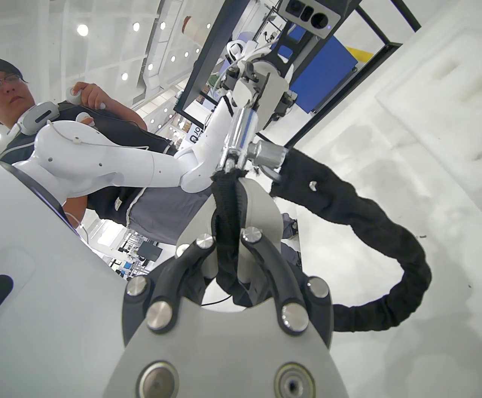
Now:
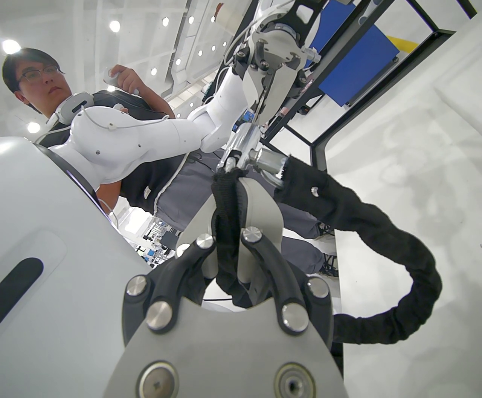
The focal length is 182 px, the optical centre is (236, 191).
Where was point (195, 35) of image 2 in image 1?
[167, 41]
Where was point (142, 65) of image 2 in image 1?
[112, 69]
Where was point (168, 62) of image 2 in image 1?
[140, 67]
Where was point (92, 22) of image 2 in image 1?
[58, 26]
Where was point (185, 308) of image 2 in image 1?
on the gripper
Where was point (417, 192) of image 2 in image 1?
[365, 192]
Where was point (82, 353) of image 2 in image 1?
[57, 364]
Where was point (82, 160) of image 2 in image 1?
[47, 176]
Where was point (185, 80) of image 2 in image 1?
[158, 86]
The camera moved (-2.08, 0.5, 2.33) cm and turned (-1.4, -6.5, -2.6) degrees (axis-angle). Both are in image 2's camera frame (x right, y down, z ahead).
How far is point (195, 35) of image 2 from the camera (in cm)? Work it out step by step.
Same point in image 1: (167, 41)
Lens distortion: too large to triangulate
Depth by eye ≈ 484.8 cm
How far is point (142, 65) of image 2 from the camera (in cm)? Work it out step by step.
Same point in image 1: (112, 69)
Lens distortion: too large to triangulate
Depth by eye ≈ 432.8 cm
